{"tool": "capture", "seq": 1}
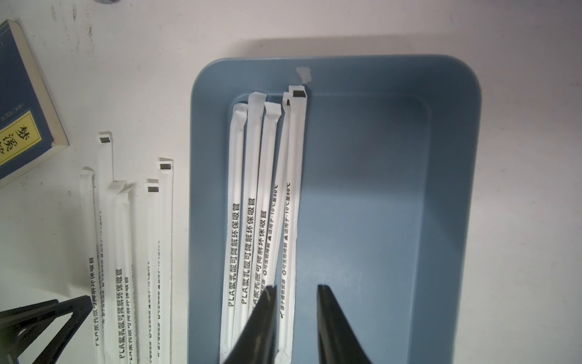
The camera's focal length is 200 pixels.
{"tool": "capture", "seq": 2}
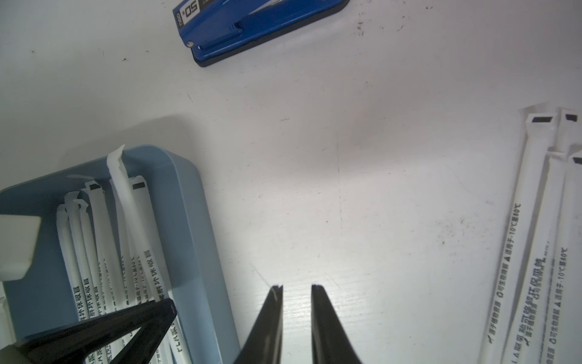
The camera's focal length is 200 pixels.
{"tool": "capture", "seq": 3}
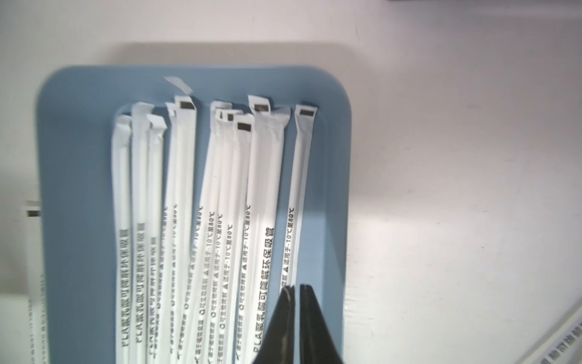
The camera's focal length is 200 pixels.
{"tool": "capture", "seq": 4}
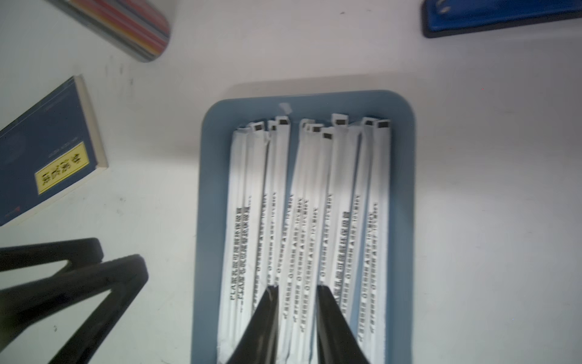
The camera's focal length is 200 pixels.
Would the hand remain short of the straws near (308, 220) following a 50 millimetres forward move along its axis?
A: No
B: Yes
B
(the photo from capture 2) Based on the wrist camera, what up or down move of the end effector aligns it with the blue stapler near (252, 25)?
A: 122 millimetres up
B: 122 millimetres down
A
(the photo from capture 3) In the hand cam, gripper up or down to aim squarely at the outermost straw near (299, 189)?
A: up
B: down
A
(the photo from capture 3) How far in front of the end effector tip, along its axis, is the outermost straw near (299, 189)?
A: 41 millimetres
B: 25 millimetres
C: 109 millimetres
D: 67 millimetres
D
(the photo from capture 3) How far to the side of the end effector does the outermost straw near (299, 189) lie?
5 millimetres to the right
